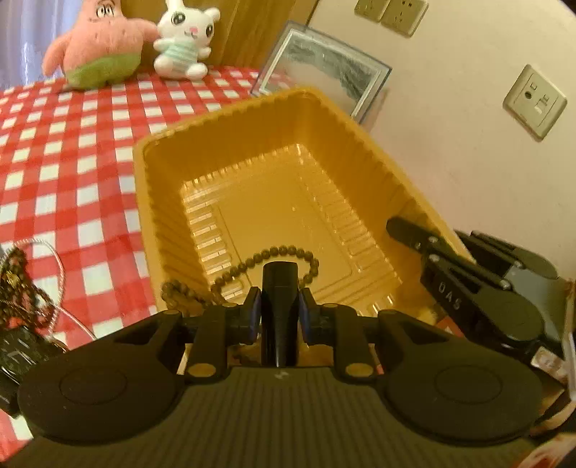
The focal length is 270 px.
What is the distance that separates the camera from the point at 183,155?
26.0cm

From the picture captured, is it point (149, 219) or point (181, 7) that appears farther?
point (181, 7)

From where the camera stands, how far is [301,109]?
11.23 inches

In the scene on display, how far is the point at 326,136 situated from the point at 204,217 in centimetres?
15.4

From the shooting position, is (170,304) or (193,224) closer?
(170,304)

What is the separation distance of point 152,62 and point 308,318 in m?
0.565

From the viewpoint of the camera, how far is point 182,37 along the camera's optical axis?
385 millimetres

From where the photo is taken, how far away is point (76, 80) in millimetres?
312

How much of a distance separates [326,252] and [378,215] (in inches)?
2.35

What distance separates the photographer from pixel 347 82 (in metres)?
0.419

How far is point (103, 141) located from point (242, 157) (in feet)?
0.652

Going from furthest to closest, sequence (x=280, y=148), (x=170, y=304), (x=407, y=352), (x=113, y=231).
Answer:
(x=280, y=148) > (x=113, y=231) > (x=170, y=304) > (x=407, y=352)

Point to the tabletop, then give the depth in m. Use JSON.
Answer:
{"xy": [72, 151], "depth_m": 0.262}

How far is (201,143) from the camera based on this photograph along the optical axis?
0.859 feet

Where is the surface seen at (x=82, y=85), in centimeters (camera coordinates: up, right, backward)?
(25.6, -35.4, -32.8)

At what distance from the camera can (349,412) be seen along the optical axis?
4.5cm

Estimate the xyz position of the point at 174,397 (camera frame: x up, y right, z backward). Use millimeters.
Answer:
(-38, -24, -48)

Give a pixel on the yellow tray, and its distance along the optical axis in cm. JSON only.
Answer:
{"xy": [143, 187], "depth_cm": 20.3}

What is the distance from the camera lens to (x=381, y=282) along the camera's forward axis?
232 mm

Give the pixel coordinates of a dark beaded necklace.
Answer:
[277, 253]
